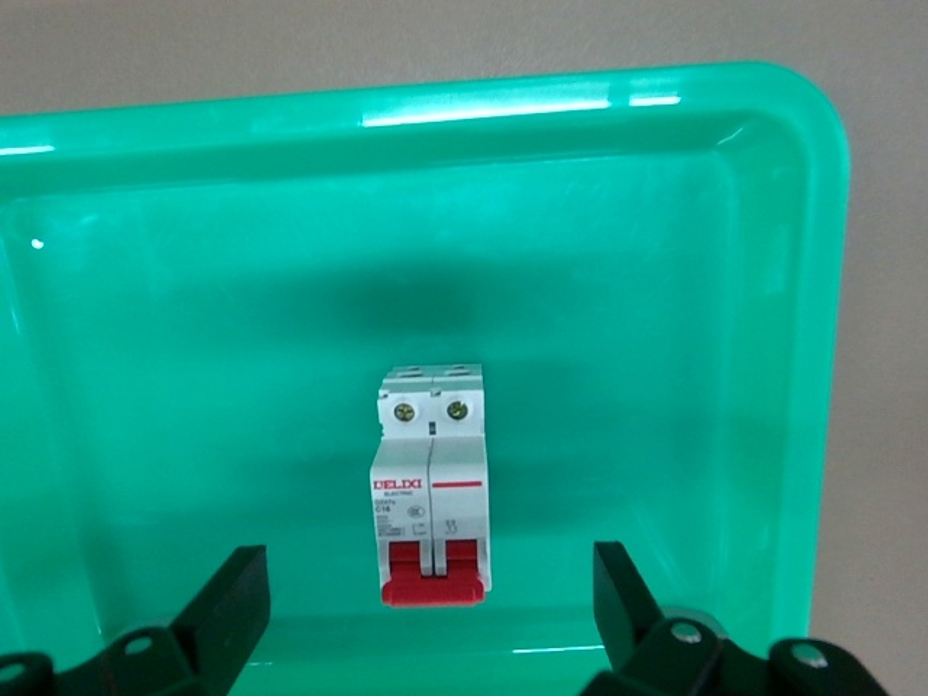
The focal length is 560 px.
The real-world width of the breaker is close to 0.036 m.
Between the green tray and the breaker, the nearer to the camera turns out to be the breaker.
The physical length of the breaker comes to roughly 0.085 m.
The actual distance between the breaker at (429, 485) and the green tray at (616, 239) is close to 0.118 m.
